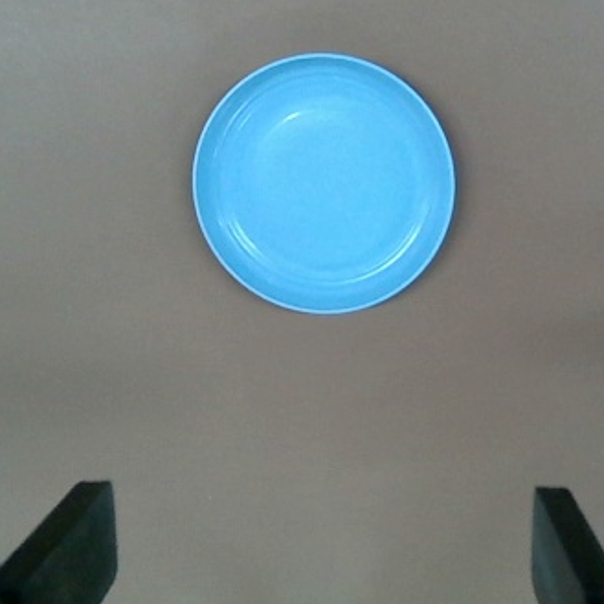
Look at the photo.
> Check the distance from my fingertips to the blue plate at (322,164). Use m.
0.410 m
